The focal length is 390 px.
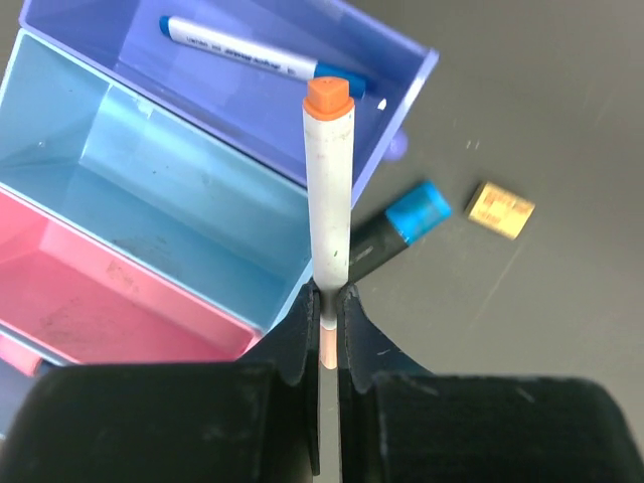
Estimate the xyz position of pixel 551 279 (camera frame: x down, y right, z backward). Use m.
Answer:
(0.024, 0.147, -0.255)

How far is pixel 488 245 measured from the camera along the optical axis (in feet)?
0.83

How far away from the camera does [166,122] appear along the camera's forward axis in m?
0.24

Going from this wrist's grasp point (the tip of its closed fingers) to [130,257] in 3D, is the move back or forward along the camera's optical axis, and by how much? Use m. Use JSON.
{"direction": "forward", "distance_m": 0.045}

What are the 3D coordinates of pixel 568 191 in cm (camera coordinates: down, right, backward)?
(-3.1, 14.8, -24.0)

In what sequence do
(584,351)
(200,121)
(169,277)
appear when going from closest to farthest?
(200,121) → (169,277) → (584,351)

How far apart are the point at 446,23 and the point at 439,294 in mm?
165

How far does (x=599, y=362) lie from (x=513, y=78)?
0.650 ft

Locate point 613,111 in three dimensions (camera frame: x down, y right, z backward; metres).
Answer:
(-0.076, 0.167, -0.227)

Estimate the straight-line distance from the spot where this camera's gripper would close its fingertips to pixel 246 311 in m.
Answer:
0.07

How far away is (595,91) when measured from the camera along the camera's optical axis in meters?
0.23

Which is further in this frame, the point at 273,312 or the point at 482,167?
the point at 482,167

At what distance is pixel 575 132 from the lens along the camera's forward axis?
231mm

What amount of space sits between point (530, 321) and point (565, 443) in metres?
0.27

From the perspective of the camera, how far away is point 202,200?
0.838 feet

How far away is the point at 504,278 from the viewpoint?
257 millimetres

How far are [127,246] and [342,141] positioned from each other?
149 millimetres

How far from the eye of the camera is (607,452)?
2.9cm

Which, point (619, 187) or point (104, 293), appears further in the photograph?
point (104, 293)

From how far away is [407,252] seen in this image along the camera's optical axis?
25.8 centimetres

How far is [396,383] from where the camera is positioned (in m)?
0.03

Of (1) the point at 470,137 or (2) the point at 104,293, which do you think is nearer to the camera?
(1) the point at 470,137

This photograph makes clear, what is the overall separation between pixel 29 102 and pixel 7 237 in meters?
0.09

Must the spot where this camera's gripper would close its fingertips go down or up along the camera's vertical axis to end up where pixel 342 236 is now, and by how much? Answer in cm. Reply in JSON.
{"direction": "up", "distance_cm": 2.1}

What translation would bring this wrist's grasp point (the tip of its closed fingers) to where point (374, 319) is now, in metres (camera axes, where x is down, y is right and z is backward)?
(0.034, 0.032, -0.123)

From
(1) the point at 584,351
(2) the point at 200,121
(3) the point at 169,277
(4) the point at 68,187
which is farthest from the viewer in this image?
(1) the point at 584,351

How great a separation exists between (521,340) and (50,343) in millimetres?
291
